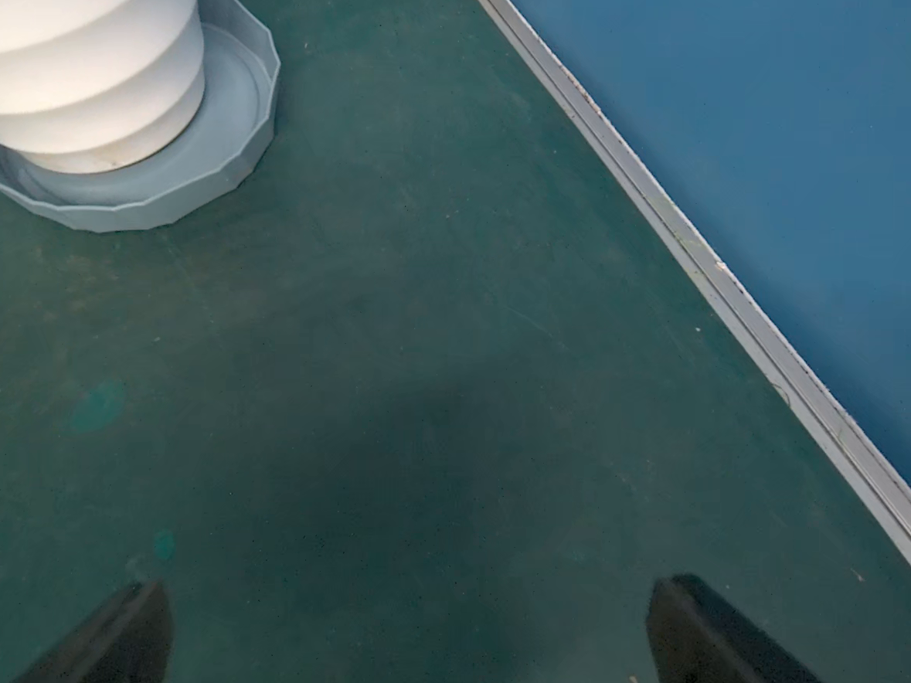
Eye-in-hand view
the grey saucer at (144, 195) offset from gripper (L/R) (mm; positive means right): -111
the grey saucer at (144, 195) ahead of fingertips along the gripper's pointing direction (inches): 6
